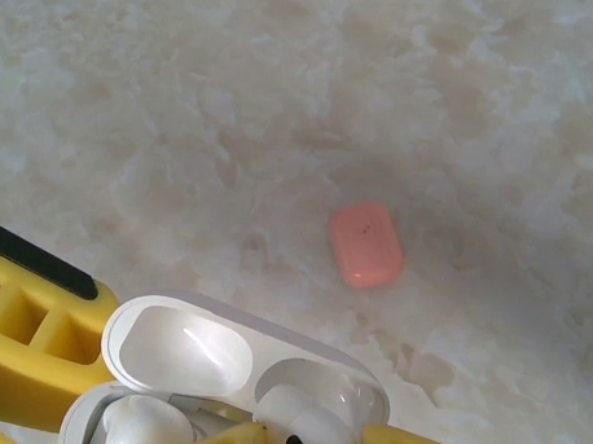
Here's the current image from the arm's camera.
how wide would u say the closed coral-red rounded case is
(Unit: inches) Digits only.
Answer:
1.8
Tell me the distance from the viewpoint to the closed coral-red rounded case. (Unit: inches) Digits only.
Answer:
13.6
What distance separates the marble tabletop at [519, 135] from the camera? (Unit: inches) Digits only.
Answer:
15.3
